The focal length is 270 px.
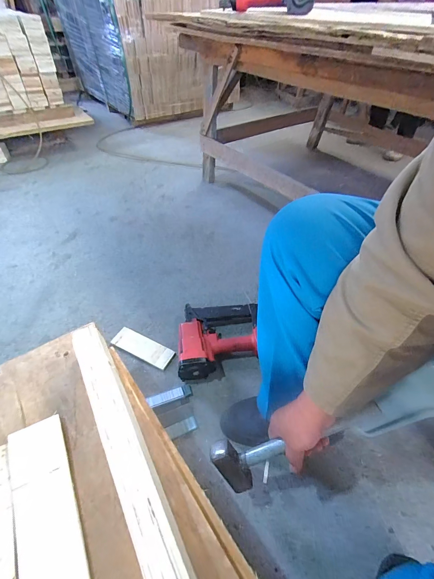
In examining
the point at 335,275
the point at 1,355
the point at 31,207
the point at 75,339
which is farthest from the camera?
the point at 31,207

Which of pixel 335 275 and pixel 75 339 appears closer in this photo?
pixel 335 275

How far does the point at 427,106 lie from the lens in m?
0.637

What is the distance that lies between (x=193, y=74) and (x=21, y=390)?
2.446 meters

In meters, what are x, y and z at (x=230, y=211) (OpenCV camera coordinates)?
(0.064, -0.368, 1.297)

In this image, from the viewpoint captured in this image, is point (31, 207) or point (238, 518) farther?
point (31, 207)

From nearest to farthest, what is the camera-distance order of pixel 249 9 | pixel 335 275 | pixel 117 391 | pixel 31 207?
pixel 335 275
pixel 117 391
pixel 249 9
pixel 31 207

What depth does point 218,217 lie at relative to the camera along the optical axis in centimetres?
126.0

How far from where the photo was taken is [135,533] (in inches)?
12.56

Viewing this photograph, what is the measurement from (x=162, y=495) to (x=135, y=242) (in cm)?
88.7

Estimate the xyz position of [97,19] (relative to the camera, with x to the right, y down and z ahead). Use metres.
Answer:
(-0.676, -1.529, 1.550)

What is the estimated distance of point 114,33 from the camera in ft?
5.012

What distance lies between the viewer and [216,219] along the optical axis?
4.092 feet

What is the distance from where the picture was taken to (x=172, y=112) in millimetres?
2049

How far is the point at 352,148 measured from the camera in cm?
184.1

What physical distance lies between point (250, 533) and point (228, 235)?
948mm

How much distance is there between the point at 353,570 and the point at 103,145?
2134 millimetres

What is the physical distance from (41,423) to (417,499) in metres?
0.734

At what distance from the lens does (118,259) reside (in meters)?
1.031

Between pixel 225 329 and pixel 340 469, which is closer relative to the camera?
pixel 340 469

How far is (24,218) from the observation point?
1.202 metres

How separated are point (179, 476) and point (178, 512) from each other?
4.4 centimetres

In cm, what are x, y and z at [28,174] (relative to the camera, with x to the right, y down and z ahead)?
(-99.4, -60.4, 143.7)
